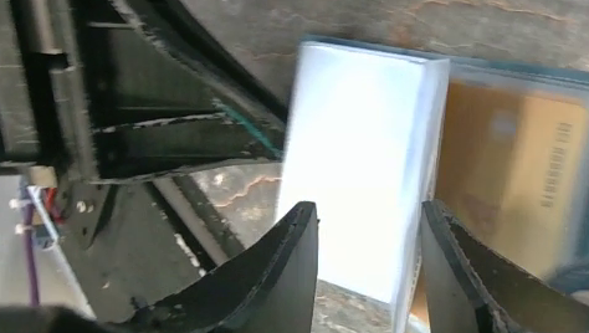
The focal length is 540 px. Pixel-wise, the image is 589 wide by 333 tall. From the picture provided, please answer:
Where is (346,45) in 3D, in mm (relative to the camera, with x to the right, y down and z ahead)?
(22, -51, 225)

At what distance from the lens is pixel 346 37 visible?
23.0 cm

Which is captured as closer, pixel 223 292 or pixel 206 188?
pixel 223 292

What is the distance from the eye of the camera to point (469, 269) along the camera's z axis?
91 mm

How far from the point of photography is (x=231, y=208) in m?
0.293

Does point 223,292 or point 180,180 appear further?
point 180,180

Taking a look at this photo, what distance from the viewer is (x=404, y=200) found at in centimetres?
19.6

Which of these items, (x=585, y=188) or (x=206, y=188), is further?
(x=206, y=188)

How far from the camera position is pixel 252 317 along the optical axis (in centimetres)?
7.3

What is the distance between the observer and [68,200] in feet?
1.397

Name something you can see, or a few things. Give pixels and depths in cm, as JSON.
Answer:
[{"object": "orange-yellow card", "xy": [513, 167], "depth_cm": 16.3}]

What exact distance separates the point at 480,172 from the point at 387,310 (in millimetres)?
76

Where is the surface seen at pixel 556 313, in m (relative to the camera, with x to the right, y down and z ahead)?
(0.035, 0.020, 0.068)

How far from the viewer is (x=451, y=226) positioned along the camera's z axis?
115mm

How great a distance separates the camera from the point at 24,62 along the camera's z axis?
19.0 cm

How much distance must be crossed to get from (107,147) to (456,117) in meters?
0.131

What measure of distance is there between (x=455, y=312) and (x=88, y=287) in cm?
36.9

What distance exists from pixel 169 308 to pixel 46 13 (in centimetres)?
14.2
